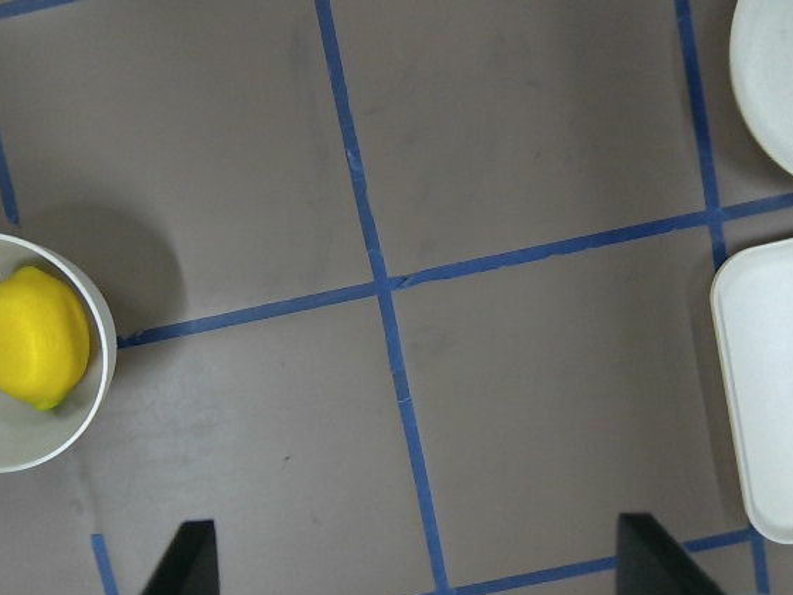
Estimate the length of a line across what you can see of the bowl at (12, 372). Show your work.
Physical span ≈ 15.0 cm
Edges: (12, 237), (12, 471)
Apparent span = 471 - 237 = 234 px
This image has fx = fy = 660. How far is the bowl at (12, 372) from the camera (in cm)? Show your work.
Distance from the camera = focal length · physical span / apparent span = 660 · 15.0 / 234 = 42.3 cm
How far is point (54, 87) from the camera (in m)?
0.454
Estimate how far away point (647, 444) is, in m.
0.483
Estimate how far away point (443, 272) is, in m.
0.468
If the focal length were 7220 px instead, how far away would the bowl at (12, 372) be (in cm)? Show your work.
Distance from the camera = focal length · physical span / apparent span = 7220 · 15.0 / 234 = 462.8 cm
